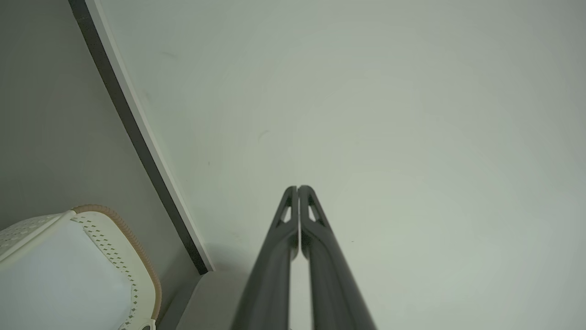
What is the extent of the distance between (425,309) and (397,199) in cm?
60.7

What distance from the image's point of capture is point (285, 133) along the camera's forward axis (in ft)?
1.88

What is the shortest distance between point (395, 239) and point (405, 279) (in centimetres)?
21.9

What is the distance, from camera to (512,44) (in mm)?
442

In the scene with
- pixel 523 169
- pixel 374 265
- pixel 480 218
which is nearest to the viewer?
pixel 523 169

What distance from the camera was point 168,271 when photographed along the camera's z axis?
709 millimetres

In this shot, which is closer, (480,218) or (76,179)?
(76,179)

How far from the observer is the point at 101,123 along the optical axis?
51.9cm

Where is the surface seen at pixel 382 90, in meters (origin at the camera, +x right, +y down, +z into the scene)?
(0.204, -0.194, 0.507)

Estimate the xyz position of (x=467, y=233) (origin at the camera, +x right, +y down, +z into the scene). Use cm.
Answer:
(55.9, 19.0, 69.7)

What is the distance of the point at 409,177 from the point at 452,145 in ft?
0.42

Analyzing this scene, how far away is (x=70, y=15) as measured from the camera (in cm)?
44.6

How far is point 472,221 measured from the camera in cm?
67.3

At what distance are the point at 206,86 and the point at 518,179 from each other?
861mm

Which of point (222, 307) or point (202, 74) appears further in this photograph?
point (222, 307)

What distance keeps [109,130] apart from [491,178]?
3.317 ft

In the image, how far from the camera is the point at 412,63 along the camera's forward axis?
1.563ft

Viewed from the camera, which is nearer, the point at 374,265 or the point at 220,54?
the point at 220,54

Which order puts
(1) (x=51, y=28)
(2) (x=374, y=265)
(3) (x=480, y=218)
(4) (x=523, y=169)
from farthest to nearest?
(2) (x=374, y=265)
(3) (x=480, y=218)
(4) (x=523, y=169)
(1) (x=51, y=28)

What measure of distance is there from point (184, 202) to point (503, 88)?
900 mm

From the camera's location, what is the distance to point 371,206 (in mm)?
669

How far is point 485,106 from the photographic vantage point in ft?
1.67

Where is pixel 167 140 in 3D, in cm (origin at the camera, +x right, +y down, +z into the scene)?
(-34.3, -9.2, 60.4)
